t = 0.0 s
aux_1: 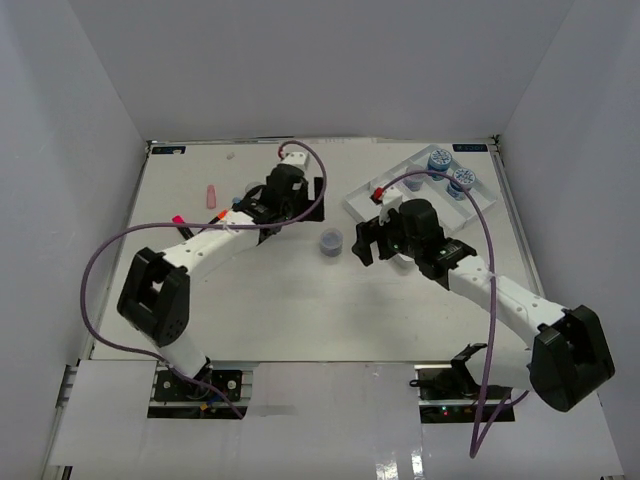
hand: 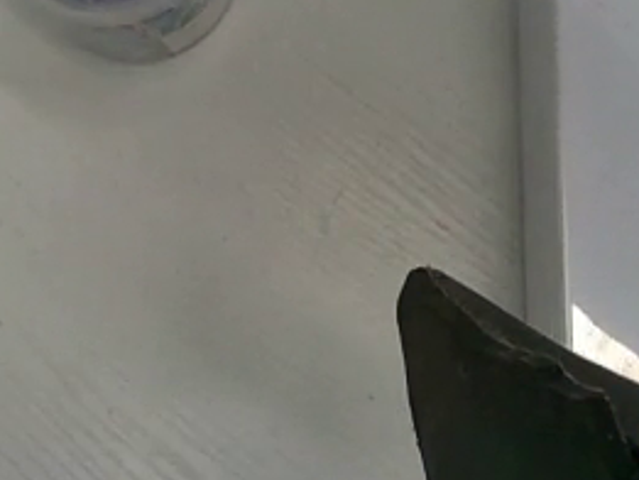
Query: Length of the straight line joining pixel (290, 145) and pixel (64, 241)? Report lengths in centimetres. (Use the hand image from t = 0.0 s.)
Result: 7.2
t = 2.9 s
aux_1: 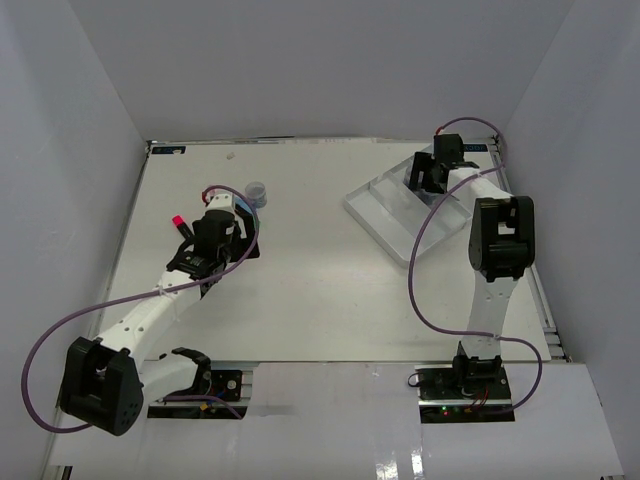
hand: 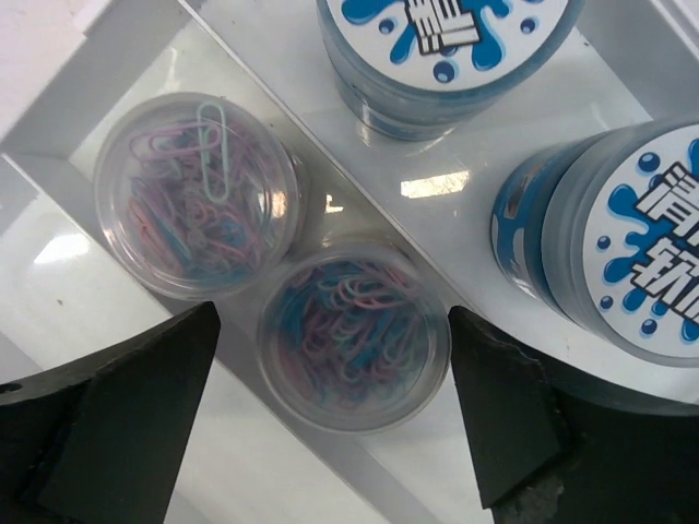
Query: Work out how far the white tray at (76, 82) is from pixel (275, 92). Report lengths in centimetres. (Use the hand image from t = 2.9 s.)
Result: 6.9
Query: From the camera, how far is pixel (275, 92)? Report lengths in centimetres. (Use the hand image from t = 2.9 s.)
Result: 16.8
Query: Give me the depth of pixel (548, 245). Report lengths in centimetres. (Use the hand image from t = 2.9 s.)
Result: 11.8
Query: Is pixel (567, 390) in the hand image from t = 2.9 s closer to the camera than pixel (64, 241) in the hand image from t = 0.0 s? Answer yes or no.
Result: yes
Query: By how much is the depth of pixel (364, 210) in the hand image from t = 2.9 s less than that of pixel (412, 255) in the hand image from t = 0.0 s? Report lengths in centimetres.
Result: 10.4
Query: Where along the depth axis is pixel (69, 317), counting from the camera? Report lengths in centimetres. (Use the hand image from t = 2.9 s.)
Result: 18.7
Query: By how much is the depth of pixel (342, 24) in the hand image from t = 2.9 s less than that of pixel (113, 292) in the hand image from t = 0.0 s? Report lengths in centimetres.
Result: 18.0
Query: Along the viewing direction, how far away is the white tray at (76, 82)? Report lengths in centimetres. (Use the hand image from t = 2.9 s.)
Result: 14.6
